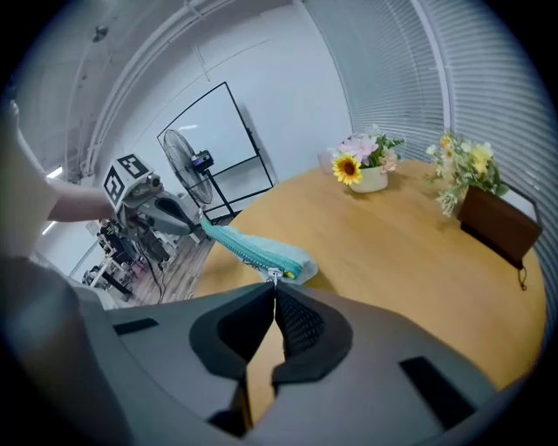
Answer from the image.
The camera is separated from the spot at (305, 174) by 67.0 cm.
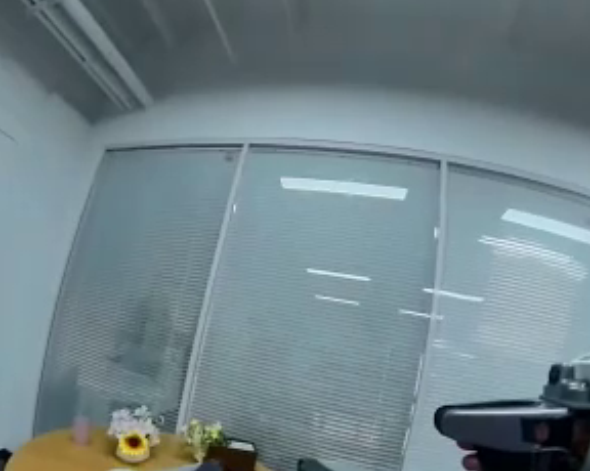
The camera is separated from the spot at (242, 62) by 227.8 cm.
